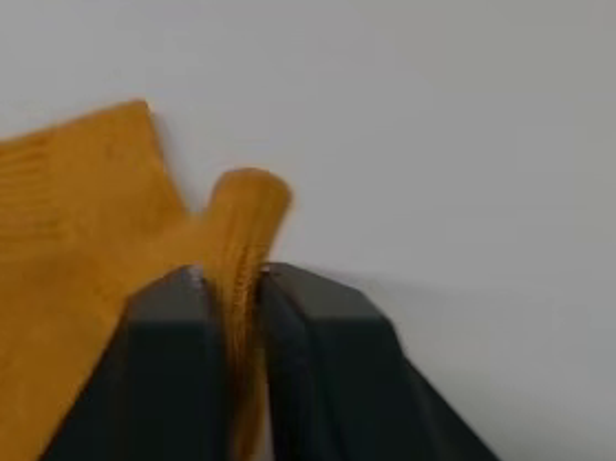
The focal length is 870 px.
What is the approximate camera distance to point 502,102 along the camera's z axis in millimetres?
158

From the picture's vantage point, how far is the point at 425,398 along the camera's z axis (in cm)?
7.4

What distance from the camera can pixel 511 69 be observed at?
0.16 metres

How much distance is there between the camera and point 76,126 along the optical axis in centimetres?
14.6

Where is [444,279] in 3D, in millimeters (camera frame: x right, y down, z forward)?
(20, 7, 136)

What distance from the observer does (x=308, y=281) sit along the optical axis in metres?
0.10

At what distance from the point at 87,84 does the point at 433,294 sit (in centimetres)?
7.3

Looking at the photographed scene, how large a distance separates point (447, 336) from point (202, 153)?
0.05m

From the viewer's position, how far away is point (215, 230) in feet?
0.40

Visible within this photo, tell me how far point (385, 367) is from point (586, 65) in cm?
10.7

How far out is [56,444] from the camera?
6.8 centimetres

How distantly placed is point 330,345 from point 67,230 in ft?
0.22

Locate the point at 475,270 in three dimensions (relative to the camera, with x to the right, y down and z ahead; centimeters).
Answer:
(2.5, 0.6, 13.8)

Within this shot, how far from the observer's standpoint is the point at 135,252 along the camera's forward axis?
0.13 m

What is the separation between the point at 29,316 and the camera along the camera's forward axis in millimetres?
121

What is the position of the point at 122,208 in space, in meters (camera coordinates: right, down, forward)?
(-0.029, -0.003, 0.133)
